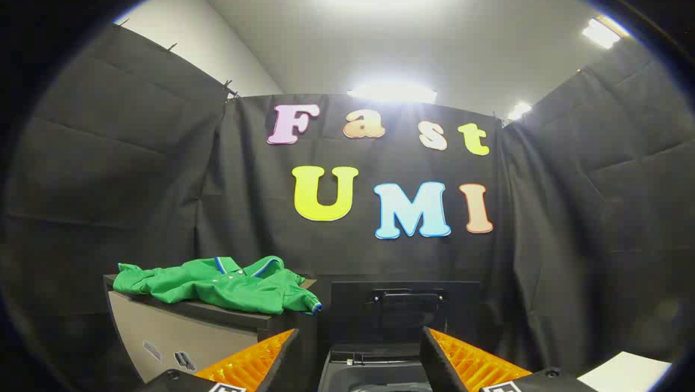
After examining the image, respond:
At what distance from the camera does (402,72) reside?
257.5cm

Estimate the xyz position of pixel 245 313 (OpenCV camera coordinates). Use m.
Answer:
(-0.144, 0.176, 0.277)

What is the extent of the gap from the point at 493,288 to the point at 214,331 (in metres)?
1.243

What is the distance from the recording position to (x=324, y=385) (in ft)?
1.168

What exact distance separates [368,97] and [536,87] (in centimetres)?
248.9

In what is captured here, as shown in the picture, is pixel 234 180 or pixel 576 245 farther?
pixel 234 180

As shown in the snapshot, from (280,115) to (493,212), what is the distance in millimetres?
1336

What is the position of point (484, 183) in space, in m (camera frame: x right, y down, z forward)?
(0.748, -0.104, 1.208)

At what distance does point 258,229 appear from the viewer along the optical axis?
1.120m

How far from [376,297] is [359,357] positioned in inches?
7.46

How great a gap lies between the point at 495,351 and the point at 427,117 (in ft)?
5.208

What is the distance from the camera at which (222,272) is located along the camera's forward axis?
0.466 meters

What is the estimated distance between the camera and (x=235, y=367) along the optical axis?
0.262 ft

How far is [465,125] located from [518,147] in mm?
365

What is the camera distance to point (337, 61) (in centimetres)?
248.1

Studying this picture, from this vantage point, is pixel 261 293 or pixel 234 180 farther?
pixel 234 180

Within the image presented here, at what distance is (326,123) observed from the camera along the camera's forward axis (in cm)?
136.4

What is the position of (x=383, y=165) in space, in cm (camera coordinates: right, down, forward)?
(18.6, -18.6, 125.6)

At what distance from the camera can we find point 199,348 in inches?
10.35

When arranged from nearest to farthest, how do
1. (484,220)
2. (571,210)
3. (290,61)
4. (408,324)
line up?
(408,324) → (571,210) → (484,220) → (290,61)

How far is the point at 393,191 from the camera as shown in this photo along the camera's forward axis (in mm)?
1199

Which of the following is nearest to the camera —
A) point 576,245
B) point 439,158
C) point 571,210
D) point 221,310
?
point 221,310
